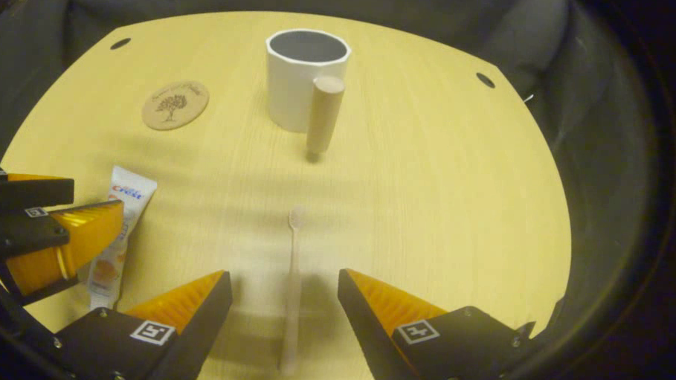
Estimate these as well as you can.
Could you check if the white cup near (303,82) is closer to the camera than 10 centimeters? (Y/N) N.
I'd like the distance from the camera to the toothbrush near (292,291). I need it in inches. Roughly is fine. Approximately 7 inches.
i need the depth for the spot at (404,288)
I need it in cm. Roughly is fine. 20 centimeters, roughly.
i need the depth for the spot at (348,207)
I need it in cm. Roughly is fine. 22 centimeters.
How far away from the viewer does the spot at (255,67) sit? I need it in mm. 279 millimeters from the camera.
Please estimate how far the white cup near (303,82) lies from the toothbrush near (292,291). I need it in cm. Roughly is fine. Close to 20 centimeters.
